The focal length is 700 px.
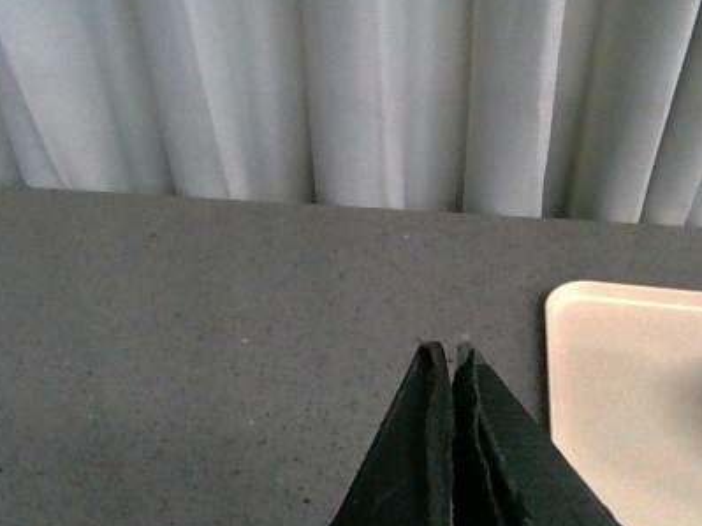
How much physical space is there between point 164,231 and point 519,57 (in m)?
0.325

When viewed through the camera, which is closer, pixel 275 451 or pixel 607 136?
pixel 275 451

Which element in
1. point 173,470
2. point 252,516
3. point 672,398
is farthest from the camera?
point 672,398

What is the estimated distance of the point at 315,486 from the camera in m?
0.384

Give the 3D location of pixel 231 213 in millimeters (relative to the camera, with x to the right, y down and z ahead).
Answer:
(-106, -44, 628)

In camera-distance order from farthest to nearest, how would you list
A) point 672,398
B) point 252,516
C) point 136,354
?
1. point 136,354
2. point 672,398
3. point 252,516

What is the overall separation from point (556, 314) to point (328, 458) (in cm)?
20.0

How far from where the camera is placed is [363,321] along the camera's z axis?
1.635 feet

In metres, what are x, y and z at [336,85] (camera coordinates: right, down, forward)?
(-0.011, -0.139, 0.544)

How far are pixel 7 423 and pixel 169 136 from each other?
273mm

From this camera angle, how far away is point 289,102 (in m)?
0.591

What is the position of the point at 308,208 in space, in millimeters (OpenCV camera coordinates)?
(-37, -50, 632)

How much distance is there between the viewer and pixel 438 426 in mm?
80

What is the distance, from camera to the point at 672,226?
59.1 cm

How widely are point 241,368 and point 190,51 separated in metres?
0.247

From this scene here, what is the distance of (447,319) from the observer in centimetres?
49.8

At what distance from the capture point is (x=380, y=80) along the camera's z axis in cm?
53.7

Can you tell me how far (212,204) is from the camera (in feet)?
2.101

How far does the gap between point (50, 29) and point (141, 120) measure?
0.344ft

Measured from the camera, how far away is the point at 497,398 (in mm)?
86

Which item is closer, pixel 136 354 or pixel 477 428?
pixel 477 428

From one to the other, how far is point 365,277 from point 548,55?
0.699ft

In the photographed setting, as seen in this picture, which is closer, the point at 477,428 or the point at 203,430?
the point at 477,428
